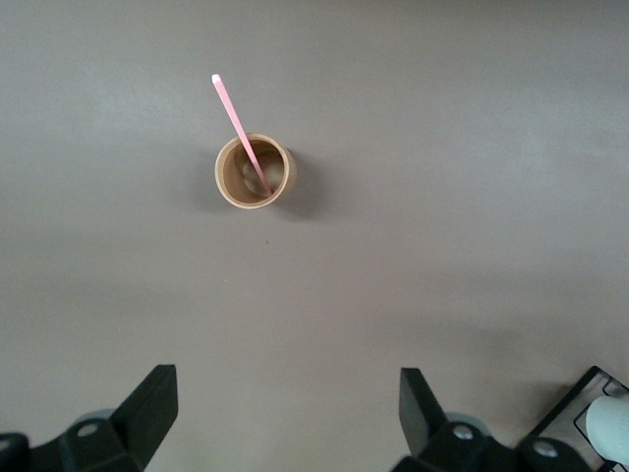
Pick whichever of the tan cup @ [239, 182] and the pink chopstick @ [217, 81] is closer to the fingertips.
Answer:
The pink chopstick
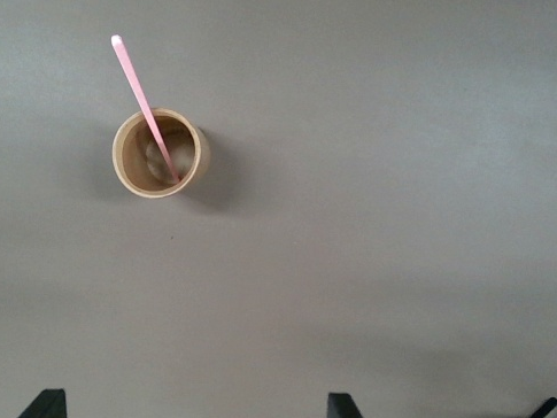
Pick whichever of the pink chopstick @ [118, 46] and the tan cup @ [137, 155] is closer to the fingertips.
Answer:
The pink chopstick
